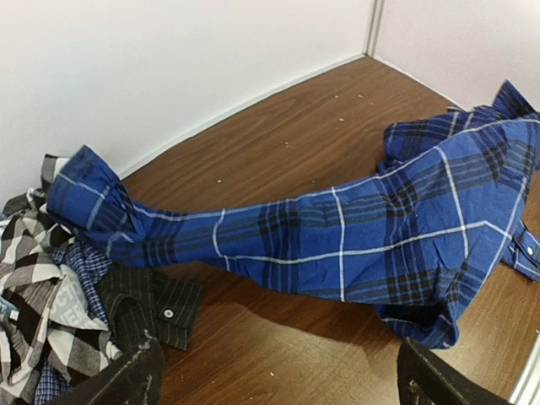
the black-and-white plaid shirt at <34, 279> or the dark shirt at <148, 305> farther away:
dark shirt
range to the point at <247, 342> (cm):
32.1
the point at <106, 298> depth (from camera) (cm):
24.8
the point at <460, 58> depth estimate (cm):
56.5
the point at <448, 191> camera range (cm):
24.0
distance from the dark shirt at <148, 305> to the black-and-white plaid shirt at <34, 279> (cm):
13.7
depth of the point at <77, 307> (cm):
22.5
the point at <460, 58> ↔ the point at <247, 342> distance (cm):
80.2
